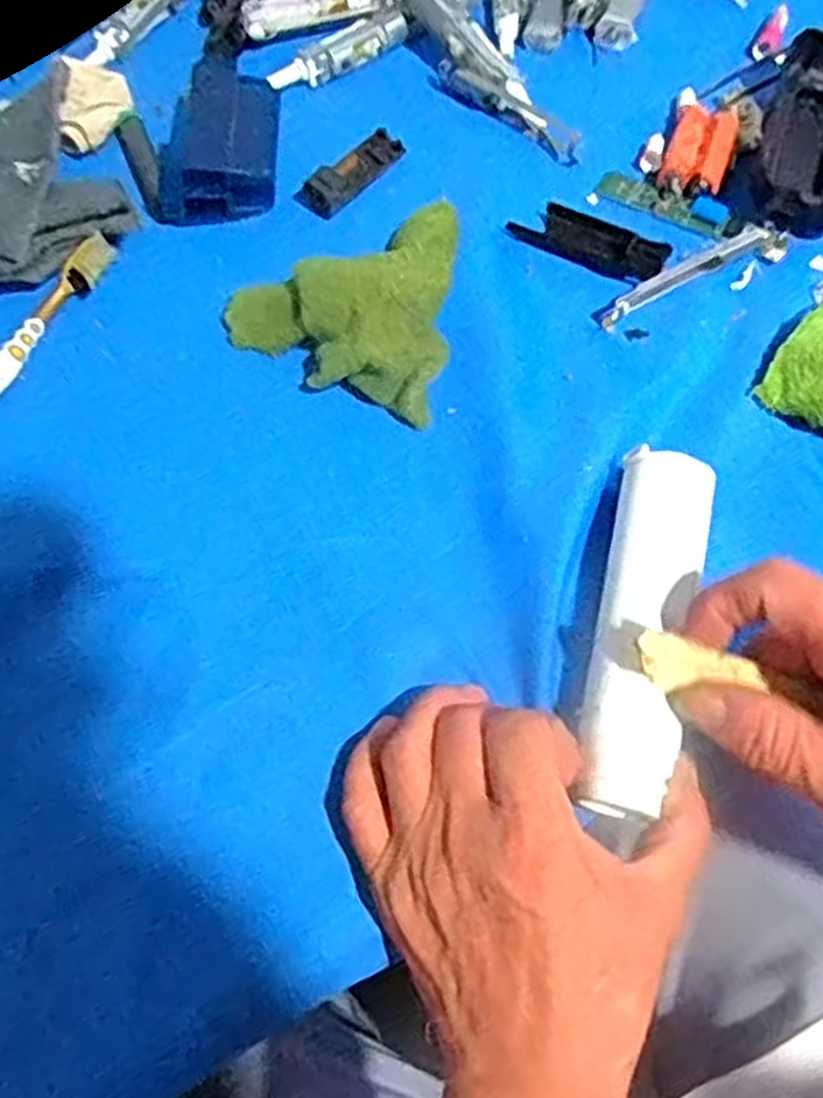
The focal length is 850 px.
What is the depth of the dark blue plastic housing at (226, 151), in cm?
42.8
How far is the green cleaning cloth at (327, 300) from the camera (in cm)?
38.3
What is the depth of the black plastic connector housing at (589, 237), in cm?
40.9
